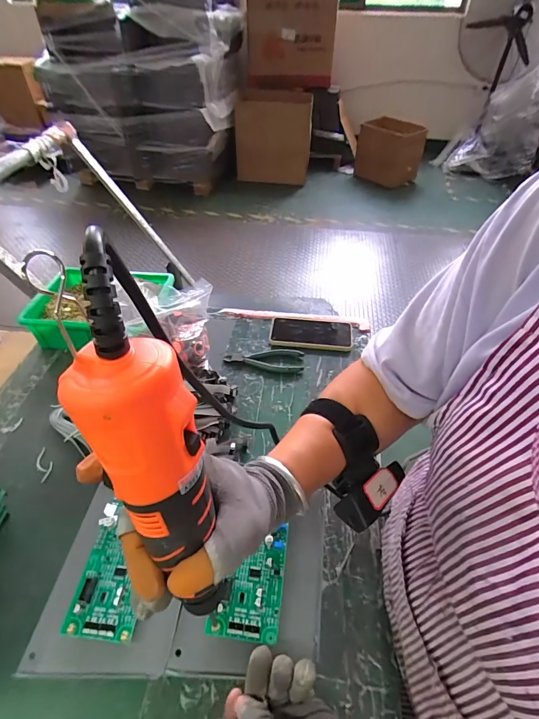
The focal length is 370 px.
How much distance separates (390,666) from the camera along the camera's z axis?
1.246 feet

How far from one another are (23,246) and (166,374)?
2639 millimetres

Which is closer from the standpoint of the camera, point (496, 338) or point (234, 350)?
point (496, 338)

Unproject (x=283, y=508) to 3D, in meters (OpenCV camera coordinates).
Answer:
(0.010, 0.105, 0.259)

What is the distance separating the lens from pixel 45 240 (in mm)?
2321

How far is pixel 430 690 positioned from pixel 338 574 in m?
0.14

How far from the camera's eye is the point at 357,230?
2713mm

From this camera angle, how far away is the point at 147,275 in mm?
743

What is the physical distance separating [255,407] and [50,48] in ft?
8.44

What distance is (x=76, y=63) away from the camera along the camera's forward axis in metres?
2.01

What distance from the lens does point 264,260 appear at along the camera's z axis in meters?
2.48

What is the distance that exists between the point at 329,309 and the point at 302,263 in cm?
98.8

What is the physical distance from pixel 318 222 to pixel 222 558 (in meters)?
2.80

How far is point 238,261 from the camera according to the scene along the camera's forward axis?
2.44 metres

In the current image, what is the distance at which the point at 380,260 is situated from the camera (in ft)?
8.39

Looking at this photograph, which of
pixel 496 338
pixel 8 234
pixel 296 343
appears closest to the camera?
pixel 496 338

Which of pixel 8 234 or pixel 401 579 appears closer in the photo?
pixel 401 579

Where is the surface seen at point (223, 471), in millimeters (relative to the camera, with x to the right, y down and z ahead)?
(-28, 70, 230)

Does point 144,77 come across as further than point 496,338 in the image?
Yes

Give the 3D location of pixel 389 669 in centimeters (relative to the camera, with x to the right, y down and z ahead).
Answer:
(12.3, 31.8, 37.8)

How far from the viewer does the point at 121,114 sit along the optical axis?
221.0 centimetres

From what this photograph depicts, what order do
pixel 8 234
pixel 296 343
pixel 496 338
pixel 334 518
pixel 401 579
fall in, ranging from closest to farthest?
pixel 496 338
pixel 401 579
pixel 334 518
pixel 296 343
pixel 8 234

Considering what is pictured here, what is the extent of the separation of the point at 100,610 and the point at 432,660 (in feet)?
0.96
